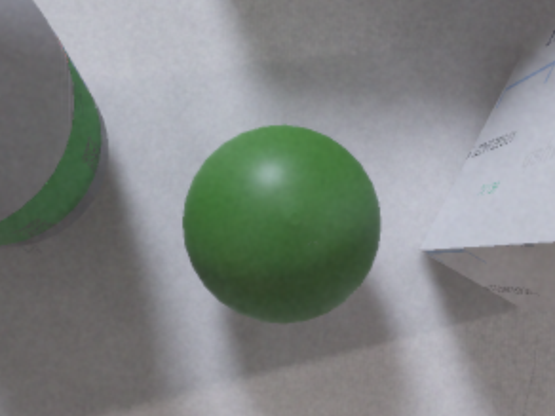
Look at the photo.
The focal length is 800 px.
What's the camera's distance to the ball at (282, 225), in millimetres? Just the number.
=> 143
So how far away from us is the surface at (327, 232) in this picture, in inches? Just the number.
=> 5.7
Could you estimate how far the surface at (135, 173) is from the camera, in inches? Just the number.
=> 7.1
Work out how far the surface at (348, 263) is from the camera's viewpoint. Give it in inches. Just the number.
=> 5.9
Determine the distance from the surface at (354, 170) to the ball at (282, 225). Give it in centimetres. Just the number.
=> 2.0
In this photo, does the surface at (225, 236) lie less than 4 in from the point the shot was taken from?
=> no
